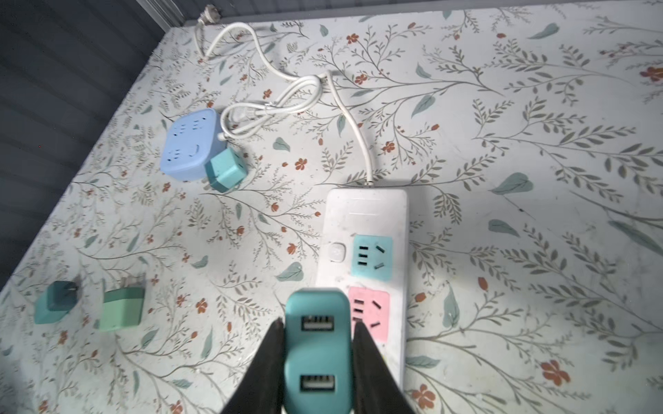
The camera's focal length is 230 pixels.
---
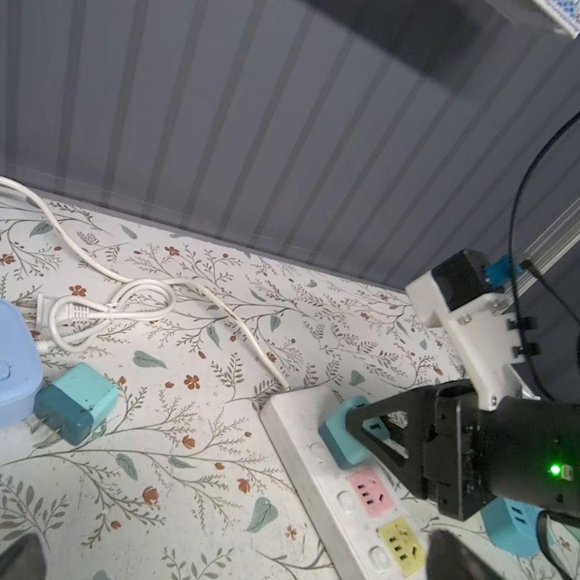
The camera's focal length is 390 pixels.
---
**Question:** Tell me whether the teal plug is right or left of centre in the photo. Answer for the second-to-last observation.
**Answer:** left

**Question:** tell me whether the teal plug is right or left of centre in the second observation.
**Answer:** left

